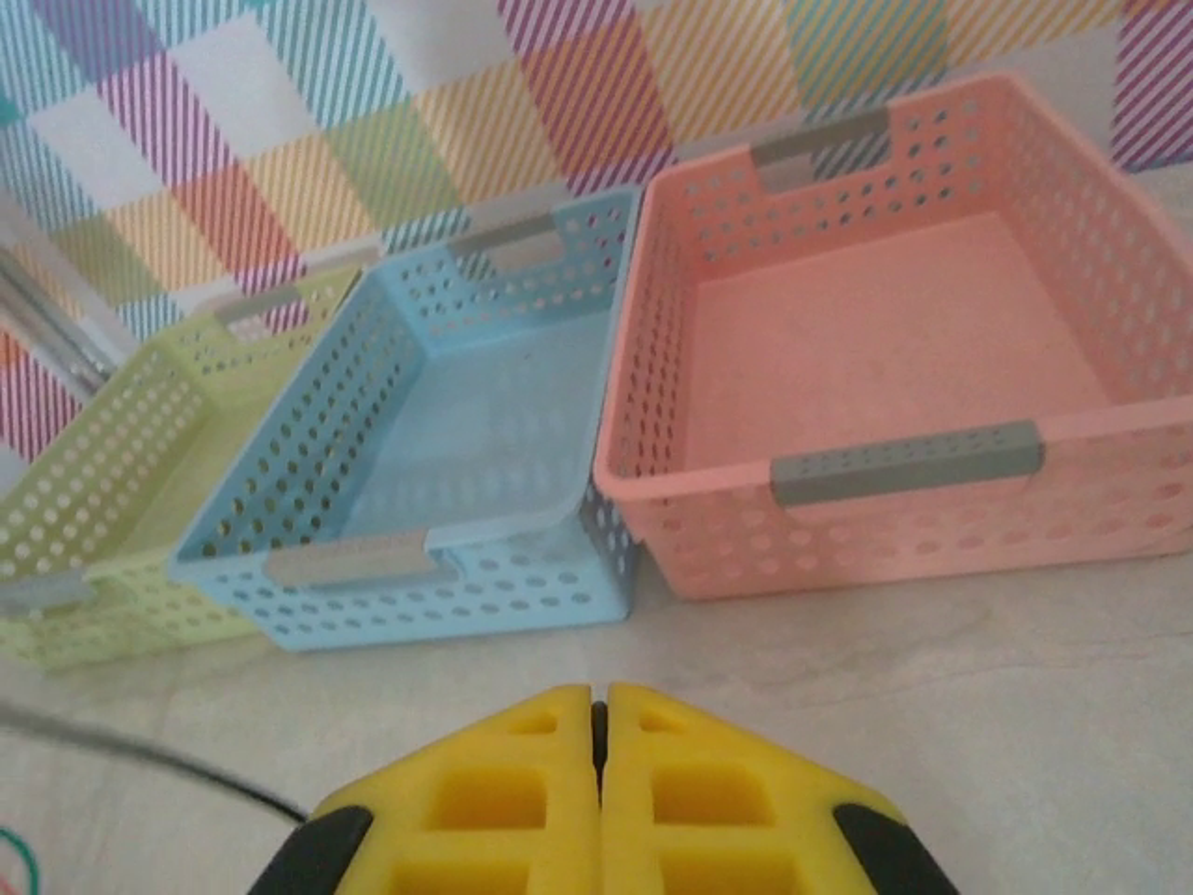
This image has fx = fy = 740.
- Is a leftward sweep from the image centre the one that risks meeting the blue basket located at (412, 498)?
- yes
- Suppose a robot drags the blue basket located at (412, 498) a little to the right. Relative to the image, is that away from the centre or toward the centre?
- toward the centre
